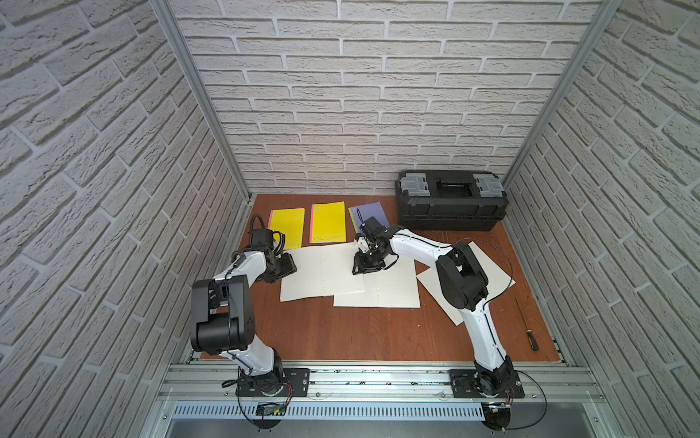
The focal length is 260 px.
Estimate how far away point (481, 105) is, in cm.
94.4
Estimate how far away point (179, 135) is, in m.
0.803
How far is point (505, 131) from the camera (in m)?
1.019
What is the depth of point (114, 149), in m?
0.581
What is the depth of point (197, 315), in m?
0.465
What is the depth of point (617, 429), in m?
0.703
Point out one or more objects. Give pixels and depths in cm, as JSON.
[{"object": "white ventilation grille strip", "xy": [236, 411], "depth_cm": 71.3}, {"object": "black screwdriver", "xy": [531, 338], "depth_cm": 83.1}, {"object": "black plastic toolbox", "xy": [427, 200], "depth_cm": 98.7}, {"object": "aluminium base rail", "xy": [330, 383], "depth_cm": 77.2}]
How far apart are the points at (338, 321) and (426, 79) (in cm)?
85.1
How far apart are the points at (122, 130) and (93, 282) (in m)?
0.336
